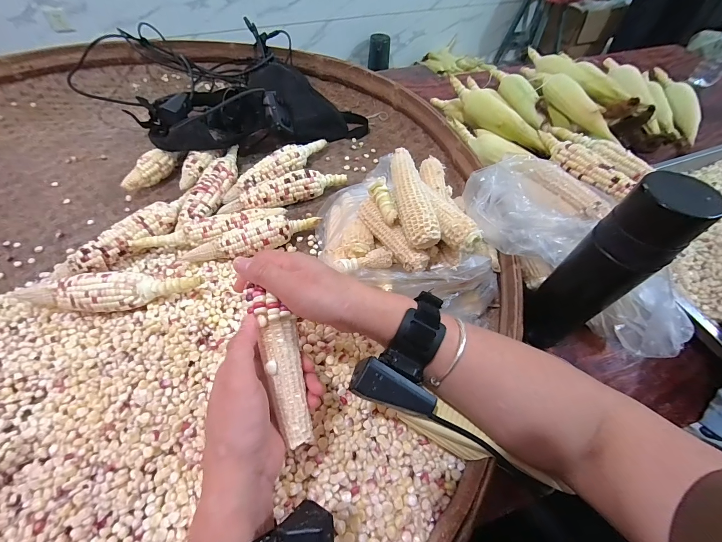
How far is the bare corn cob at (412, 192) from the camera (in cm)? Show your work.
Endpoints: (395, 149), (430, 248)
Physical size ≈ 12.4 cm
Size in the image = √((430 − 395)² + (248 − 149)²) = 105 px
Focal length ≈ 310 px
Distance = focal length × physical size / size in the image = 310 × 12.4 / 105 = 36.6 cm
